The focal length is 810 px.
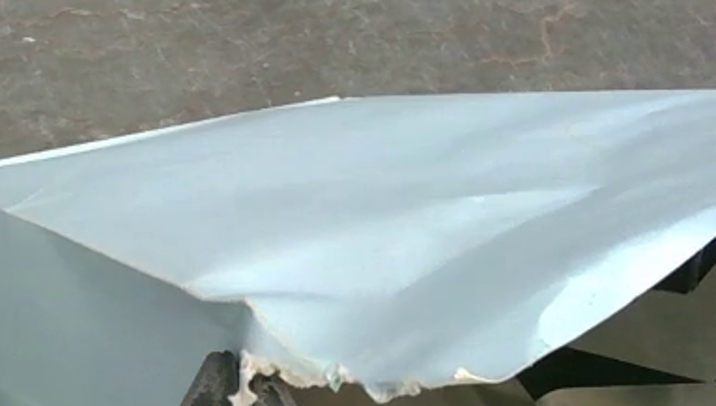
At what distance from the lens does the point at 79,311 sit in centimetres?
17.8

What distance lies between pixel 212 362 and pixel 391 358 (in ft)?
0.116

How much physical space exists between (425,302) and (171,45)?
38.1 cm

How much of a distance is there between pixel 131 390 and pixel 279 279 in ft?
0.176

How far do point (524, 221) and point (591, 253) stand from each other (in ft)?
0.066

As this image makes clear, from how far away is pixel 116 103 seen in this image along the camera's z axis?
0.432 m

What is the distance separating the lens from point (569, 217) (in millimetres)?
144

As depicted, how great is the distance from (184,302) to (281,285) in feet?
0.064

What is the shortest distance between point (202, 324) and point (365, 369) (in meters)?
0.040

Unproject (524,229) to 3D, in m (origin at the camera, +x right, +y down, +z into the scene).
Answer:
(0.028, 0.005, 0.145)

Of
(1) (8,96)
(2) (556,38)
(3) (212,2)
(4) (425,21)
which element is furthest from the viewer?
(2) (556,38)

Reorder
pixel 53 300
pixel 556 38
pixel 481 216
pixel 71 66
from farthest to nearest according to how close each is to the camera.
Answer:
pixel 556 38
pixel 71 66
pixel 53 300
pixel 481 216

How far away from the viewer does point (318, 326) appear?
0.419ft

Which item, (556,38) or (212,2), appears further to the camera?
(556,38)

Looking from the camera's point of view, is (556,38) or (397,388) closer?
(397,388)

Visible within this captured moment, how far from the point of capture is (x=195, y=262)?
0.495 feet

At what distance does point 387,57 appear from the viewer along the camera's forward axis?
1.854ft

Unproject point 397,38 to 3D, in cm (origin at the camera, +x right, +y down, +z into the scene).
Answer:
(2.4, -11.3, 58.0)

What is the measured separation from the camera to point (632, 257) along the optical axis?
128mm

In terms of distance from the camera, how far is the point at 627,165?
0.521ft

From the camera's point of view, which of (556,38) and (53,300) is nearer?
(53,300)

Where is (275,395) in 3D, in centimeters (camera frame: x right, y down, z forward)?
(-1.2, 2.8, 11.7)

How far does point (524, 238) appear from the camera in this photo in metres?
0.142
